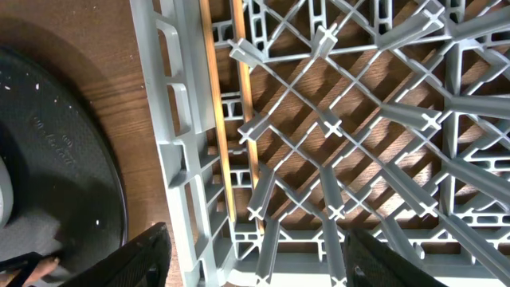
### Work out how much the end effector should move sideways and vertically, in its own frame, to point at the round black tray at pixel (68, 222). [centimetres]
left: 23.3 cm / down: 15.3 cm

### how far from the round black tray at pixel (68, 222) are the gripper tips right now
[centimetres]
approx. 33.1 cm

